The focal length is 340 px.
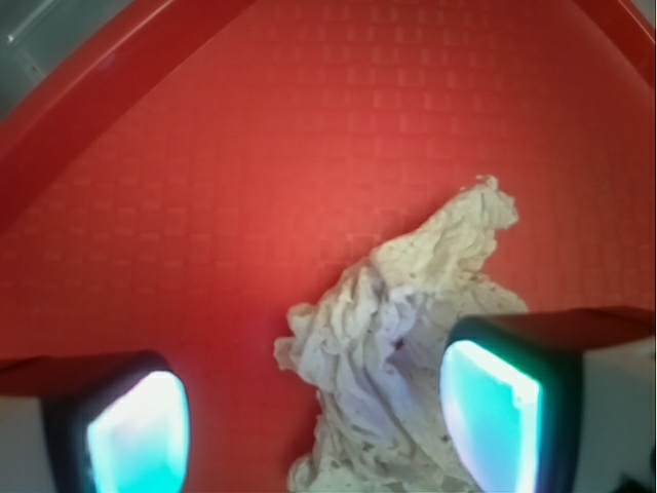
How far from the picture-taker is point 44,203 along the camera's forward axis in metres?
0.10

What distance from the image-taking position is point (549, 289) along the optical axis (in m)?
0.10

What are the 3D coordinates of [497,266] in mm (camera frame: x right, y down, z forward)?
(58, 5, 104)

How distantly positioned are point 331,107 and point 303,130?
0.01m

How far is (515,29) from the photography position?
11.4 centimetres

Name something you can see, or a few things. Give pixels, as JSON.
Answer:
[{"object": "white paper", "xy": [398, 344]}]

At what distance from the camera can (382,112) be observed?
109mm

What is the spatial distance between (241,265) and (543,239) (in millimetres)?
96

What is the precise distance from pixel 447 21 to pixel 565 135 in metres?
0.06

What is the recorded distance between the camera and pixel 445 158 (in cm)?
10.8

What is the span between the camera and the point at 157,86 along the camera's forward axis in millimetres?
108

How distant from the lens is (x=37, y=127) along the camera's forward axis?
9.2 centimetres

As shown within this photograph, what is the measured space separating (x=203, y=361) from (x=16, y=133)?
87 millimetres

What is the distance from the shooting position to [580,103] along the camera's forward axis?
0.365 feet

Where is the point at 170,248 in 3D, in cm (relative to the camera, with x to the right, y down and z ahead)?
(-4.3, -0.1, 10.3)
